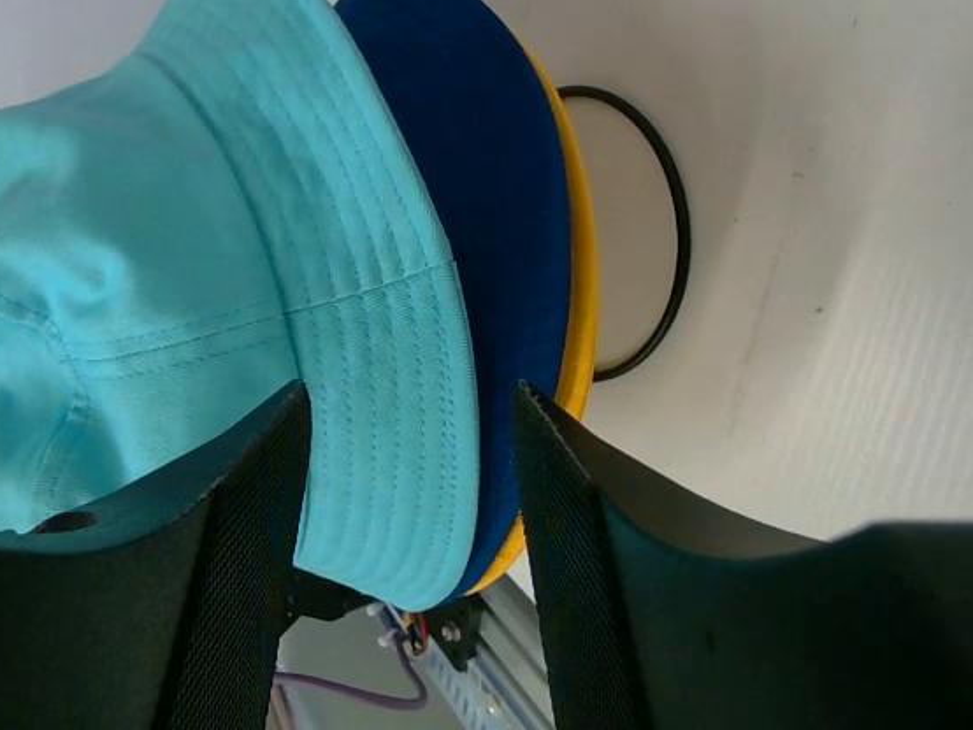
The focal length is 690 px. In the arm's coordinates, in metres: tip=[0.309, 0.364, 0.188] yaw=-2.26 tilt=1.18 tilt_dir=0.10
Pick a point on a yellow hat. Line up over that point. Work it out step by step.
Yellow hat: at (580, 267)
Spot straight below the gripper: (844, 307)
Offset right in the picture ≈ -0.014 m
Offset up in the picture ≈ 0.020 m
Picture right, in the arm's axes = (cos(yaw), sin(yaw)) = (cos(-2.26), sin(-2.26)) = (-0.636, -0.772)
Picture up, in the arm's axes = (-sin(yaw), cos(yaw)) = (0.772, -0.636)
Move = offset right × picture right + offset up × picture up = -0.014 × (-0.636, -0.772) + 0.020 × (0.772, -0.636) = (0.024, -0.002) m
Target = tip + move = (0.309, 0.364) + (0.024, -0.002) = (0.333, 0.362) m
Length of the move = √(0.024² + (-0.002)²) = 0.024 m
Lined up already (within 0.02 m)? 0.024 ≥ 0.02, so no
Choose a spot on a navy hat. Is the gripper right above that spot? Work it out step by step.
Navy hat: at (473, 151)
Spot straight below the gripper: (844, 307)
Offset right in the picture ≈ -0.044 m
Offset up in the picture ≈ 0.052 m
Picture right, in the arm's axes = (cos(yaw), sin(yaw)) = (cos(-2.26), sin(-2.26)) = (-0.636, -0.772)
Picture up, in the arm's axes = (-sin(yaw), cos(yaw)) = (0.772, -0.636)
Move = offset right × picture right + offset up × picture up = -0.044 × (-0.636, -0.772) + 0.052 × (0.772, -0.636) = (0.068, 0.001) m
Target = tip + move = (0.309, 0.364) + (0.068, 0.001) = (0.377, 0.365) m
Length of the move = √(0.068² + 0.001²) = 0.068 m
Lined up (within 0.02 m)? 0.068 ≥ 0.02, so no
